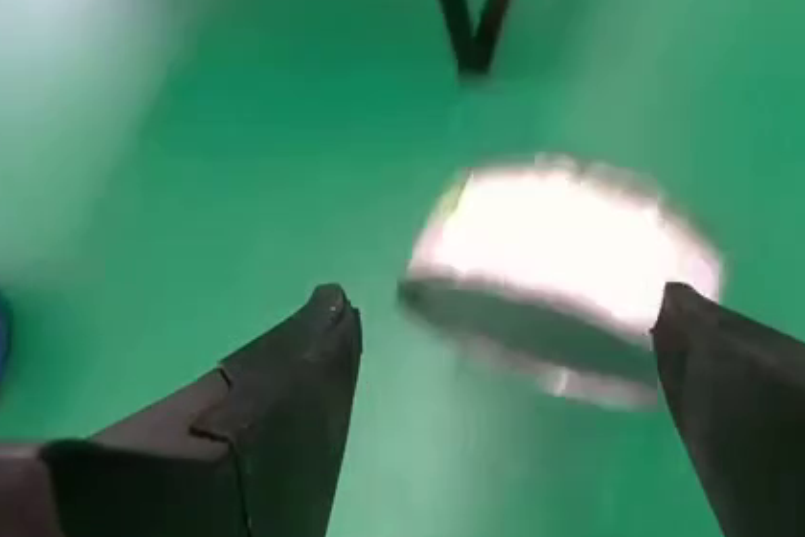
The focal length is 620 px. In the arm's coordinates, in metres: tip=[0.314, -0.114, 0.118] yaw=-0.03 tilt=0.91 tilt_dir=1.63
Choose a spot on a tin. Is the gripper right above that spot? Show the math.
Tin: at (558, 275)
Spot straight below the gripper: (520, 447)
Error right in the picture ≈ 0.011 m
Error up in the picture ≈ 0.018 m
Picture right, in the arm's axes = (cos(yaw), sin(yaw)) = (cos(-0.03), sin(-0.03)) = (1.000, -0.030)
Picture up, in the arm's axes = (-sin(yaw), cos(yaw)) = (0.030, 1.000)
Move = error right · picture right + error up · picture up = 0.011 · (1.000, -0.030) + 0.018 · (0.030, 1.000) = (0.012, 0.018) m
Goal = tip + move = (0.314, -0.114) + (0.012, 0.018) = (0.326, -0.096) m
Distance to move = √(0.012² + 0.018²) = 0.022 m
Lined up (within 0.02 m)? 0.022 ≥ 0.02, so no
